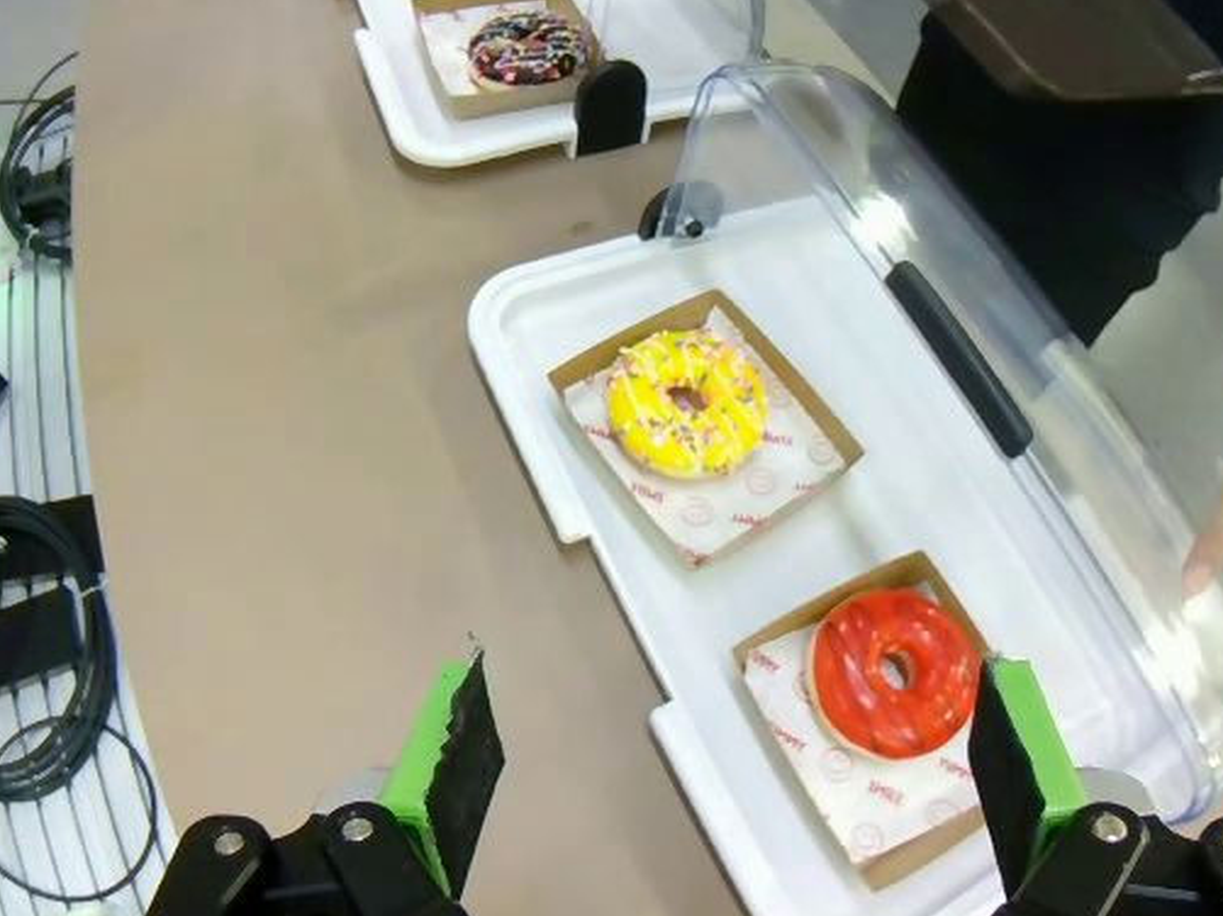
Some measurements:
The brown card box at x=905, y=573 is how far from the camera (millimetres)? It's about 483 millimetres away.
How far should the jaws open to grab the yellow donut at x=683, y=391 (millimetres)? I'd say 94 millimetres.
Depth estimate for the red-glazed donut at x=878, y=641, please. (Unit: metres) Its depth is about 0.446 metres.
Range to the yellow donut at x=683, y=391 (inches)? The yellow donut at x=683, y=391 sits about 20.0 inches away.
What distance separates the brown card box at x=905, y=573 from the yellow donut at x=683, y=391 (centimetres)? Approximately 16.4 centimetres.
